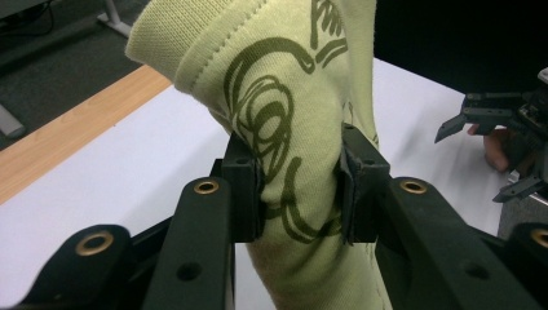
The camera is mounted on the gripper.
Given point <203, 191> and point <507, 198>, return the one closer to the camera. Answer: Point <203, 191>.
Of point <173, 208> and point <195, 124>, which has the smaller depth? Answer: Point <173, 208>.
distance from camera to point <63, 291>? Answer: 4.8 centimetres.
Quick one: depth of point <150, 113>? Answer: 42.4 centimetres.
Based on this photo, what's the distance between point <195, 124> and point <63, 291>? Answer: 38.3 centimetres.
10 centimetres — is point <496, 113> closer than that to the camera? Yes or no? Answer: No.
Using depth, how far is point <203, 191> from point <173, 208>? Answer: 28.7 centimetres.
